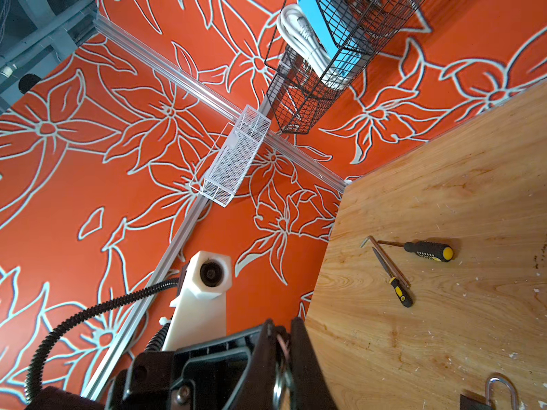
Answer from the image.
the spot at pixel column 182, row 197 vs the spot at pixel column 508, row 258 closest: the spot at pixel column 508, row 258
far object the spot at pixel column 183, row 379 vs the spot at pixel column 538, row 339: the spot at pixel column 538, row 339
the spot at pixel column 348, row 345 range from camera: 19.1 in
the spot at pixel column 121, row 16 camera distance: 27.0 in
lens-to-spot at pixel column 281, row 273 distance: 29.5 in
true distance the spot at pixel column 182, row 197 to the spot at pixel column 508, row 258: 28.3 in
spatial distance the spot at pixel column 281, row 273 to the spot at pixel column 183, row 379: 25.0 in
